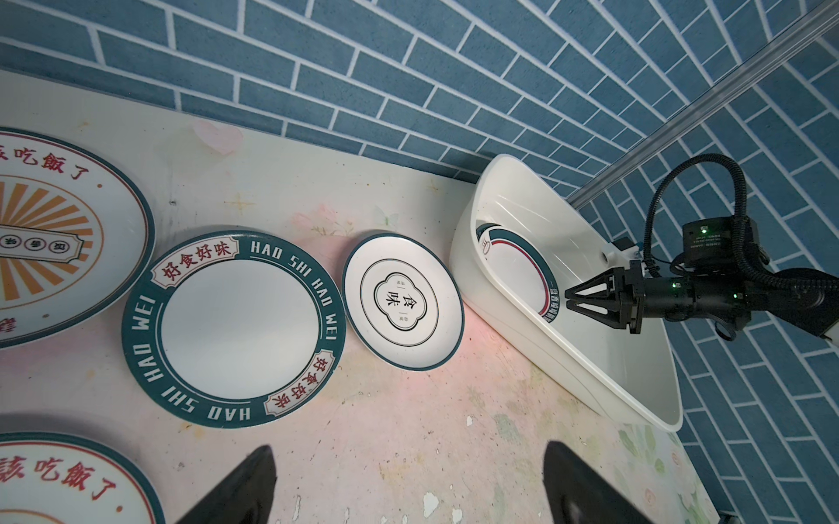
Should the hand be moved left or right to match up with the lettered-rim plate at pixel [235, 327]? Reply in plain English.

Horizontally, the lettered-rim plate at pixel [235, 327] is offset from the gripper to the left.

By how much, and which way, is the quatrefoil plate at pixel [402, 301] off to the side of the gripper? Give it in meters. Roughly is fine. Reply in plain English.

The left-right offset of the quatrefoil plate at pixel [402, 301] with respect to the end effector is 0.01 m left.

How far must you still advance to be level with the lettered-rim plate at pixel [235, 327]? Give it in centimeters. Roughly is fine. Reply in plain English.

In the gripper's forward direction, the gap from the tips to the lettered-rim plate at pixel [235, 327] measures 17 cm.

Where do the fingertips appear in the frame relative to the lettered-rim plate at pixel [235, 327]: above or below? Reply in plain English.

The fingertips appear below the lettered-rim plate at pixel [235, 327] in the frame.

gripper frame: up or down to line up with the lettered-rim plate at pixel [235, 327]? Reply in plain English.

In gripper coordinates, the vertical direction toward the lettered-rim plate at pixel [235, 327] is down.

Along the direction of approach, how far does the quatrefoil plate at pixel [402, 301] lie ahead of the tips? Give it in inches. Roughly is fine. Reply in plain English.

The quatrefoil plate at pixel [402, 301] lies ahead of the gripper tips, along the gripper axis, by 11 in.

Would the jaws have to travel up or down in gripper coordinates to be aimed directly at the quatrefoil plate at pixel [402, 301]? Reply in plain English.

For pointing at the quatrefoil plate at pixel [402, 301], the required vertical shift in the gripper's own frame is down.

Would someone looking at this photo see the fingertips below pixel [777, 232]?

Yes.

